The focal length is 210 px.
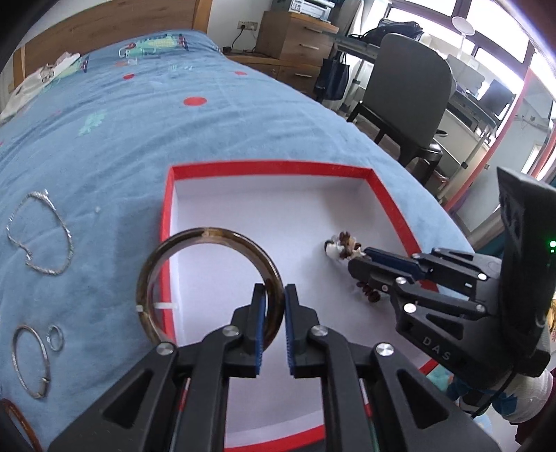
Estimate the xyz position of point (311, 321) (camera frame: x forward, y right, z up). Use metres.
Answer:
(0.086, 0.016, -0.038)

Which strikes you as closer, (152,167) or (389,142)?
(152,167)

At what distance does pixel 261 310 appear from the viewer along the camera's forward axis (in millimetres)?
92

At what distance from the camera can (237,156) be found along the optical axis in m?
0.231

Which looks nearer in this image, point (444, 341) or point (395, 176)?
point (444, 341)

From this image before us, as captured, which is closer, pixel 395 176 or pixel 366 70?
pixel 395 176

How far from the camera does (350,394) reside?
0.045 meters

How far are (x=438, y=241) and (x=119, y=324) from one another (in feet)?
1.153

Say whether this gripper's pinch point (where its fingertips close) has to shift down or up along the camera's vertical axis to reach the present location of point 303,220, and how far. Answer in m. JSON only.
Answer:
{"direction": "up", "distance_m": 0.047}

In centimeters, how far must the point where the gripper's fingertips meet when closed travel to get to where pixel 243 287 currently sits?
3.1

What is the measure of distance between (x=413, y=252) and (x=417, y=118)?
83.0 centimetres

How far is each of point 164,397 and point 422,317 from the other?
12.0 centimetres

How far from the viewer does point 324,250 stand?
0.605ft

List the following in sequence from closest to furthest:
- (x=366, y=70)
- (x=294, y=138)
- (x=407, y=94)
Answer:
(x=294, y=138), (x=407, y=94), (x=366, y=70)

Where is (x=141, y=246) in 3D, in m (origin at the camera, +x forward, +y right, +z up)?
(0.144, -0.105, -0.010)

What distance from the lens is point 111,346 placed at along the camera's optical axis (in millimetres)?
96

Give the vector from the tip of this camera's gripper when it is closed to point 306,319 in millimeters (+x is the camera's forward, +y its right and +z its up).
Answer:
(-43, 14, -2)

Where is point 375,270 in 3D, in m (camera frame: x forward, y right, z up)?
(0.144, 0.074, -0.027)

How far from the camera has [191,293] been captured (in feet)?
0.457

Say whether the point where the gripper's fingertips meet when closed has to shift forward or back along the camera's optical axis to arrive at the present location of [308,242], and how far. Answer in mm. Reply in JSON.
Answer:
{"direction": "forward", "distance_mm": 55}

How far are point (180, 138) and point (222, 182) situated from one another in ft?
0.407

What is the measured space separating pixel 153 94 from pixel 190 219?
0.364 metres

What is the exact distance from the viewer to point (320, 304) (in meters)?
0.157

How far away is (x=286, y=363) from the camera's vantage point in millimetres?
128

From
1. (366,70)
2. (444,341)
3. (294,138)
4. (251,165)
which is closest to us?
(444,341)

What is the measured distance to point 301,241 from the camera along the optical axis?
0.185 metres

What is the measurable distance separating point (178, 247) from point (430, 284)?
0.660 feet
